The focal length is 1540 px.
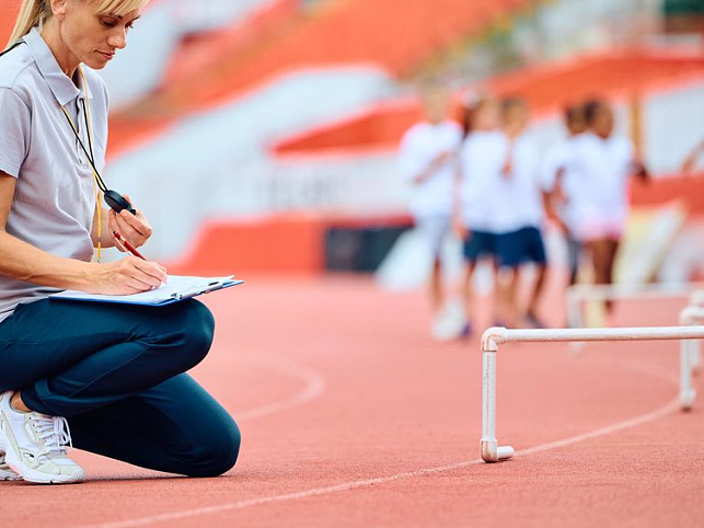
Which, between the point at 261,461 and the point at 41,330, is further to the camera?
the point at 261,461

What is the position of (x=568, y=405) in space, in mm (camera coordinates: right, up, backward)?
(1129, -738, -8056)

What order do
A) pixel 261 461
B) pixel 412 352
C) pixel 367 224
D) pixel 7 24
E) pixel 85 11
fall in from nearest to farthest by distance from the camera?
pixel 85 11 < pixel 261 461 < pixel 412 352 < pixel 367 224 < pixel 7 24

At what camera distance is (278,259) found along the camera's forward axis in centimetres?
2876

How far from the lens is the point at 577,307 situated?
37.2ft

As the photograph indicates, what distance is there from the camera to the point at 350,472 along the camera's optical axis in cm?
552

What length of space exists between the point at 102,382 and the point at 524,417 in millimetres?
2992

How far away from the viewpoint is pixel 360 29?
40.7m

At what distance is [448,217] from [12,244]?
9.26 m

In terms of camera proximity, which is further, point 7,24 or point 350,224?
point 7,24

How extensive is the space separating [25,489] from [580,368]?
584cm

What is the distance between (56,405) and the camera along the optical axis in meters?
5.02

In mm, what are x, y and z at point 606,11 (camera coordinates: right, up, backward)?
(5814, 5779, -35232)

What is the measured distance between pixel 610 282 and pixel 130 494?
8390 mm

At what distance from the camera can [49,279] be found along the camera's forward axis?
4.86 meters

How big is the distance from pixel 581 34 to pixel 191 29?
67.0 ft

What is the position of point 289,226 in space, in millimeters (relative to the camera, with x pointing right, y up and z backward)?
(-1168, 707, -28737)

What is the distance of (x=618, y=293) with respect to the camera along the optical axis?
1124cm

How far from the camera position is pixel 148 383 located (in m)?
5.08

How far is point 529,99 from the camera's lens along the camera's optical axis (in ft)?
105

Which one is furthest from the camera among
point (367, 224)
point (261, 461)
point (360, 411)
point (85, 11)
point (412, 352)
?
point (367, 224)

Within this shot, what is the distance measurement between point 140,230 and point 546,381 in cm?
484

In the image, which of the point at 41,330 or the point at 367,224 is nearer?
the point at 41,330
